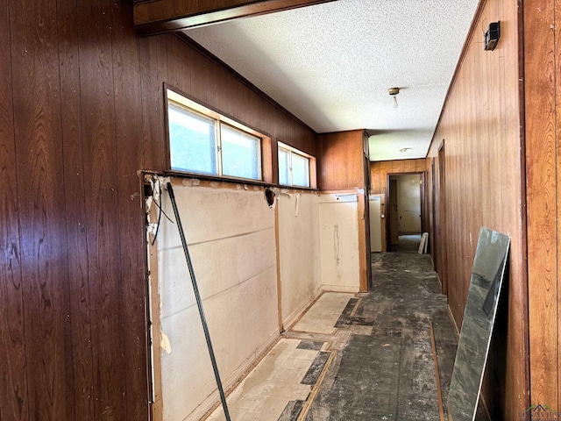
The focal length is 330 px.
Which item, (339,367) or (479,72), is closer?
(479,72)

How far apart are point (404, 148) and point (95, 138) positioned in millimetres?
6610

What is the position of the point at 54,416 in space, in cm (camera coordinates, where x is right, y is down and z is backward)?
(-85, 78, -126)

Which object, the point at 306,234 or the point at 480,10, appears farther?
the point at 306,234

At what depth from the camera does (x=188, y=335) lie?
2064 mm

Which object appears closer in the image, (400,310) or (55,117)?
(55,117)

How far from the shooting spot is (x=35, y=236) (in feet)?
4.00

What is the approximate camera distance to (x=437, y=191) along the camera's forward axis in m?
4.84

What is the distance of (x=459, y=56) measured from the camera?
2559mm

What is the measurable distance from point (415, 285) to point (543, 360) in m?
4.20

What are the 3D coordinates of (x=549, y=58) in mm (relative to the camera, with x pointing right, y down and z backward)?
(1008, -571, -1253)

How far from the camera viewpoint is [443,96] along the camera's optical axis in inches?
139

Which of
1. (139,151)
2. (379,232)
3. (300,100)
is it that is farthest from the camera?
(379,232)

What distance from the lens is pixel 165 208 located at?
6.24 feet

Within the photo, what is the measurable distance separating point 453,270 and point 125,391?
10.4 feet

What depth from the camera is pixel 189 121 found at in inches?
91.0

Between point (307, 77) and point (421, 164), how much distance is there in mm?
6719

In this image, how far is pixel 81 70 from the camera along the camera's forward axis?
1440mm

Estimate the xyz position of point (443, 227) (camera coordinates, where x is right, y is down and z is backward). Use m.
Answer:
(2.09, 0.22, -4.29)

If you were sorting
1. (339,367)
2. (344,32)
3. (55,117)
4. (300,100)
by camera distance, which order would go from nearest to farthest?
(55,117), (344,32), (339,367), (300,100)

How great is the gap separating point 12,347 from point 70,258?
0.36 metres

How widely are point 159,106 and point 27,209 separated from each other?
0.95 meters

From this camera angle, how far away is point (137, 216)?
1720mm
